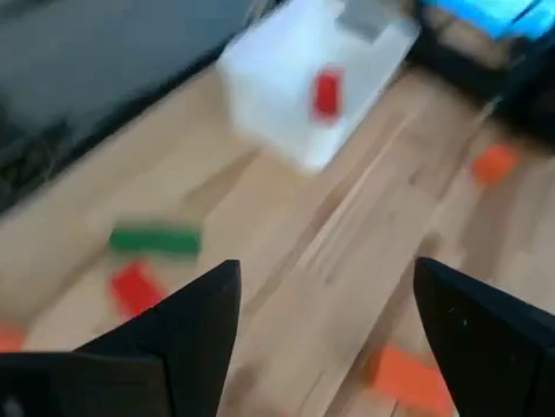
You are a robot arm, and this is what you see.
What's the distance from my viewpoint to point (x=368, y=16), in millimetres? Point (x=368, y=16) sits about 440 millimetres away.
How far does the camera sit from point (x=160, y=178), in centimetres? Looks like 37.3 centimetres.
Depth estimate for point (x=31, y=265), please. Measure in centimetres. 31.8 centimetres from the camera.
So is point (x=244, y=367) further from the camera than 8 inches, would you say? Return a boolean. true
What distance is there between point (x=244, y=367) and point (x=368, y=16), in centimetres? 40.4 centimetres or so.
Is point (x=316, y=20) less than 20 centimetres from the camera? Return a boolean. false
